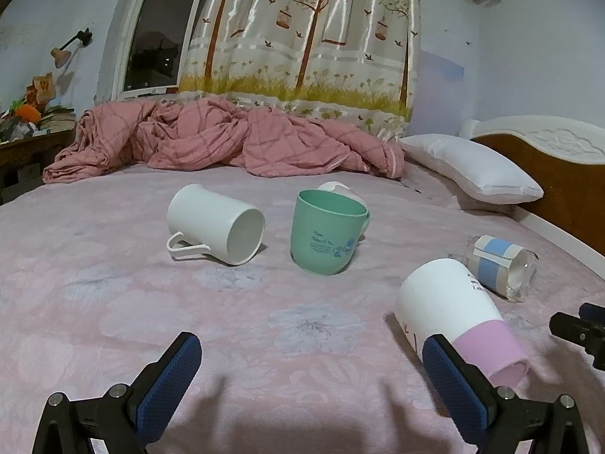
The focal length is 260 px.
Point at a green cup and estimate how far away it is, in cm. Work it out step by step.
Position in the image: (328, 222)
Edges: (292, 225), (357, 240)
Size in the image = √((357 − 292)² + (240 − 225)²) = 67 px
Physical size ≈ 8.0 cm
Depth = focal length × physical size ÷ size in the image = 260 × 8.0 ÷ 67 = 31.0 cm
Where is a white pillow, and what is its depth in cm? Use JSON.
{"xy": [483, 172], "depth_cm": 69.9}
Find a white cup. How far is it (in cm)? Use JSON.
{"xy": [222, 226], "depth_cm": 27.4}
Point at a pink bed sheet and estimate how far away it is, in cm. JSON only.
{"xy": [307, 419], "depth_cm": 13.6}
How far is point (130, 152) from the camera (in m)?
0.81
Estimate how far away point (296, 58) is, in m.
1.02
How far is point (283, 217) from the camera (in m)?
0.48
